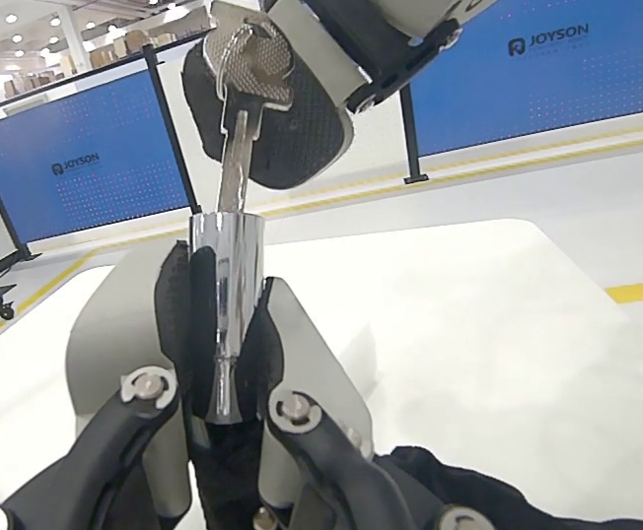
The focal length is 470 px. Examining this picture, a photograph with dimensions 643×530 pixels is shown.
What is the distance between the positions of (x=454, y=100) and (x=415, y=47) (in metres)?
2.919

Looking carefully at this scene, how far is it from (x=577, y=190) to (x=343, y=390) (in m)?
2.655

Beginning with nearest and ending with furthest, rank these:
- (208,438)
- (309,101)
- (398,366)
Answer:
1. (208,438)
2. (309,101)
3. (398,366)

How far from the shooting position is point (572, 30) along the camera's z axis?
8.734 ft

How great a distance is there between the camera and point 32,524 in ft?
0.205

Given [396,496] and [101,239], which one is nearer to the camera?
[396,496]

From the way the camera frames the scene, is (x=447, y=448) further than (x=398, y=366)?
No

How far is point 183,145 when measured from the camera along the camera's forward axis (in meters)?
3.052

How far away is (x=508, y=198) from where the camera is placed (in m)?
2.539

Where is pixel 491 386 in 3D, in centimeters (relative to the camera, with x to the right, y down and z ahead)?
(10.7, 7.8, 31.9)

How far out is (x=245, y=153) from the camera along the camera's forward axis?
0.122 m

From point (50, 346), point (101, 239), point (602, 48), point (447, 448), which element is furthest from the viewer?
point (101, 239)

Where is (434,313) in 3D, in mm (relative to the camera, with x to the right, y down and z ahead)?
(92, 41, 415)

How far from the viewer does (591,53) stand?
8.880 ft

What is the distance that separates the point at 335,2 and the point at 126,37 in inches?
218.91

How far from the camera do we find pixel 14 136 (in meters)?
3.055

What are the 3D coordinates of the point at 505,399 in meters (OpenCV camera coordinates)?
(0.111, 0.082, 0.306)

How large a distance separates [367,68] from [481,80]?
2937 millimetres

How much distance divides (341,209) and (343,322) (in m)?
2.629

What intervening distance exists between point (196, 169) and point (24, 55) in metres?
3.350

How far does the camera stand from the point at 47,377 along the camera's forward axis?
315 millimetres

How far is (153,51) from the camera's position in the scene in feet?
9.290

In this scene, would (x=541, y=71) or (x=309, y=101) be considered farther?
(x=541, y=71)
